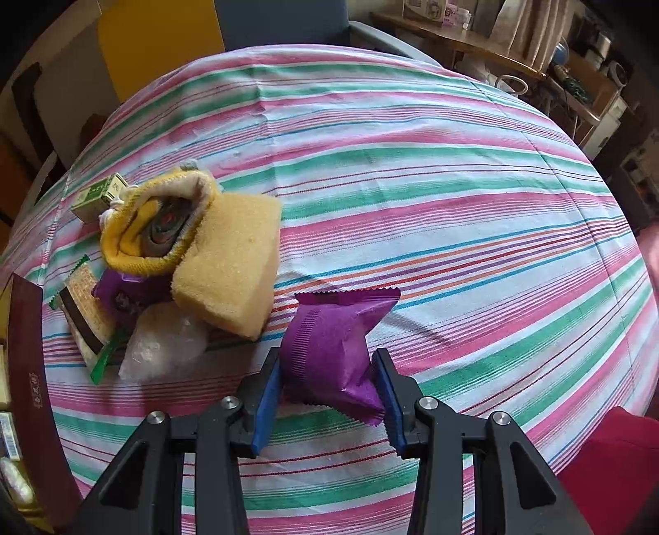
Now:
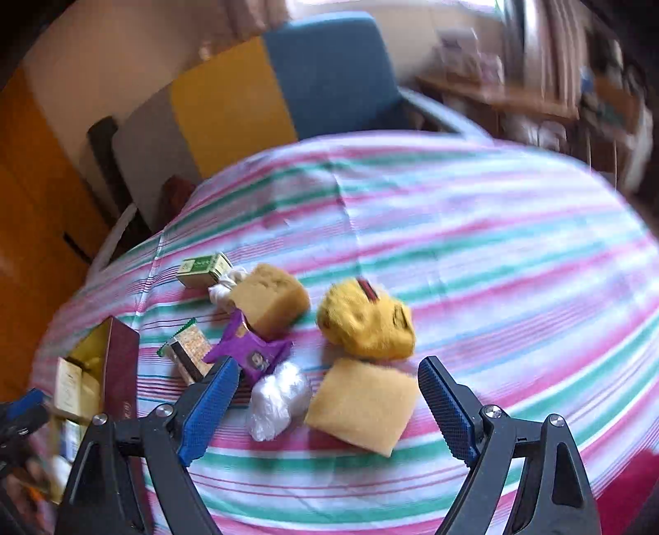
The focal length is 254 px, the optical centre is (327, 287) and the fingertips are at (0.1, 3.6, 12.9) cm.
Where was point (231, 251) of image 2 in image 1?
[132, 173]
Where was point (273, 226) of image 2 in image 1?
[179, 138]
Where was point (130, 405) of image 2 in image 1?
[38, 376]
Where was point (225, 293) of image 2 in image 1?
[114, 217]
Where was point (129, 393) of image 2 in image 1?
[35, 361]
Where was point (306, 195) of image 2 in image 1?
[220, 102]
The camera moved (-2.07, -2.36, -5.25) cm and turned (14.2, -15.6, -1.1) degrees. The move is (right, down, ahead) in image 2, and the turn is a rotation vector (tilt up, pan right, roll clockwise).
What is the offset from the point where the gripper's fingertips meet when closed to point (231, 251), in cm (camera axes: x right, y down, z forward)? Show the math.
In image 1: (132, 173)
Lens distortion: too large to triangulate
Estimated depth ≈ 32.5 cm
Right of the camera ≈ -13.1 cm
Down from the camera ≈ -4.9 cm
From the fingertips = (right, down, depth) − fingertips = (-13.1, -4.9, 32.5) − (0.1, 3.6, 12.9) = (-13.2, -8.5, 19.6) cm
Between the fingers? no
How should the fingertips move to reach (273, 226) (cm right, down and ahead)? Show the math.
In image 1: (179, 138)
Lens distortion: too large to triangulate
Estimated depth ≈ 33.3 cm
Right of the camera ≈ -7.4 cm
Down from the camera ≈ -8.4 cm
From the fingertips = (right, down, depth) − fingertips = (-7.4, -8.4, 33.3) − (0.1, 3.6, 12.9) = (-7.5, -12.0, 20.4) cm
Between the fingers? no
